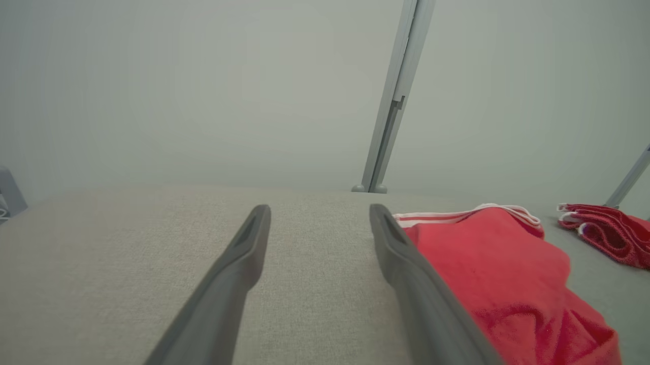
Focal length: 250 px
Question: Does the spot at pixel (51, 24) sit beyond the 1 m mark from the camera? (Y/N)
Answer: N.

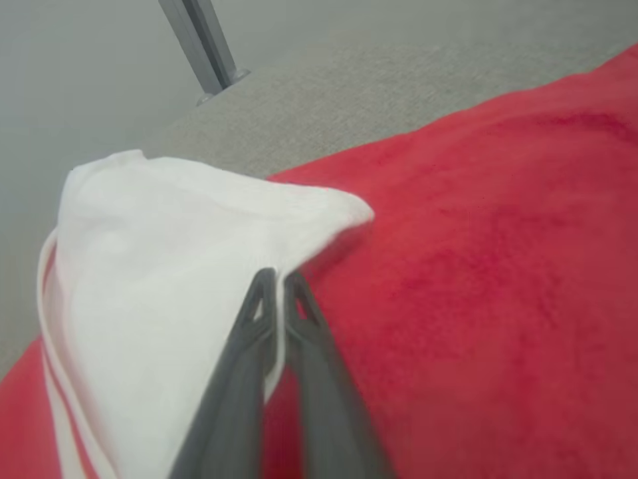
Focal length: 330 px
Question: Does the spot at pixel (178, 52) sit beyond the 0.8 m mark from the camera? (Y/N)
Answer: N.

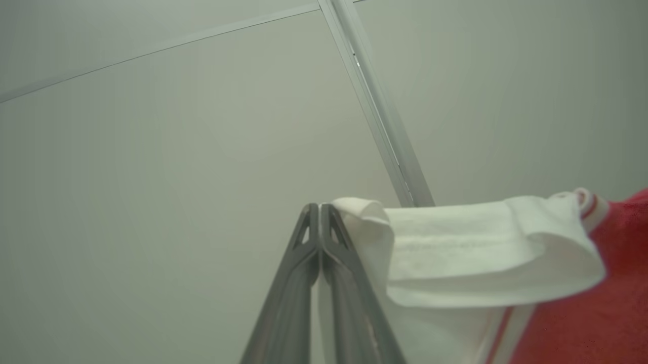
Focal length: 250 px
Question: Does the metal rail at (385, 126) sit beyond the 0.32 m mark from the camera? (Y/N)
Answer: Y.

